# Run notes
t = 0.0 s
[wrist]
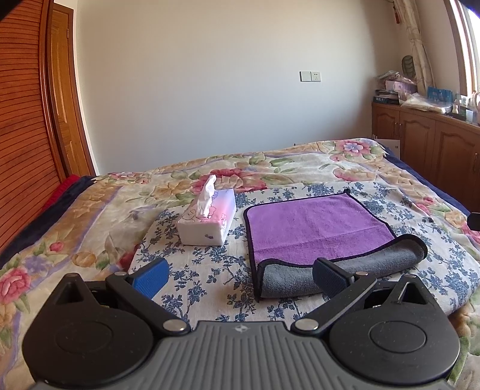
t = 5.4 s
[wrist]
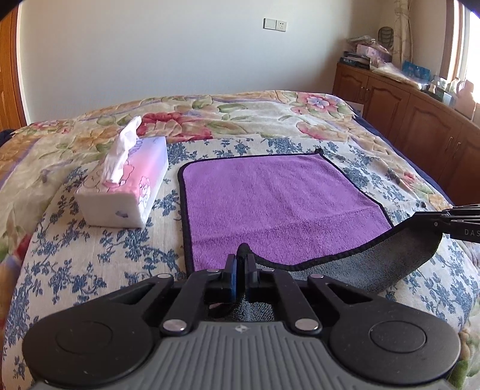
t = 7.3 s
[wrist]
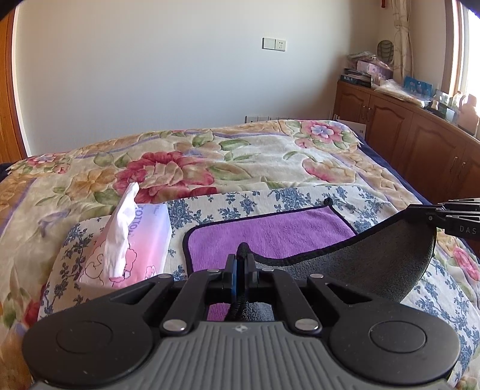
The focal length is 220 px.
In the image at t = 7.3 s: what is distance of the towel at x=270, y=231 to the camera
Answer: 357 millimetres
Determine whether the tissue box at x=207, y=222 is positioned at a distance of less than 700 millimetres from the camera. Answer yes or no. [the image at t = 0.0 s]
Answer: yes
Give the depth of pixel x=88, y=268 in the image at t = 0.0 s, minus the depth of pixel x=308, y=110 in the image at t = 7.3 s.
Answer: -1165 millimetres
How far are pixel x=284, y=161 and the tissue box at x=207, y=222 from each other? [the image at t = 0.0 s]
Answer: 600 millimetres
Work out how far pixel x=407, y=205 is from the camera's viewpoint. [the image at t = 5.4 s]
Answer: 315 millimetres
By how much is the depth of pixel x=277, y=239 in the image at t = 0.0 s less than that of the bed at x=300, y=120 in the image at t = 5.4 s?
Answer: 238 millimetres
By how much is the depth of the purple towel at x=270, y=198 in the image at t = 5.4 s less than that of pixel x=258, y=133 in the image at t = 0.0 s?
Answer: 1370 millimetres
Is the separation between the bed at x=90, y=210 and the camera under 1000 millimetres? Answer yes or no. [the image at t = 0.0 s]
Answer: yes
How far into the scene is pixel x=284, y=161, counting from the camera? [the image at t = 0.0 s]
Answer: 911 millimetres
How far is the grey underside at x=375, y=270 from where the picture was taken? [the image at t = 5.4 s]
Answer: 194 millimetres
